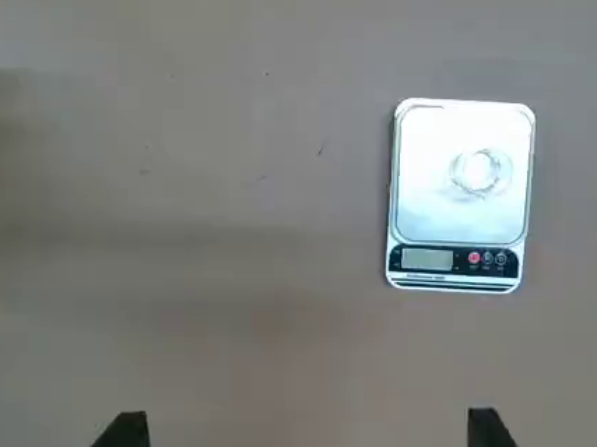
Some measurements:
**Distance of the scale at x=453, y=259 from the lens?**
570mm

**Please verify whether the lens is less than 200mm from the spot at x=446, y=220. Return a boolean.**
False

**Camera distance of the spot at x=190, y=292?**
625mm

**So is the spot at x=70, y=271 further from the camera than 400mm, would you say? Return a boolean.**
True

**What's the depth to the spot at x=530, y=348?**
594mm

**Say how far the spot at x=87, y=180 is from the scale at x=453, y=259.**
412mm

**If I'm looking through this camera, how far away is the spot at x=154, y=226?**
620mm

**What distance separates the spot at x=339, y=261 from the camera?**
604mm

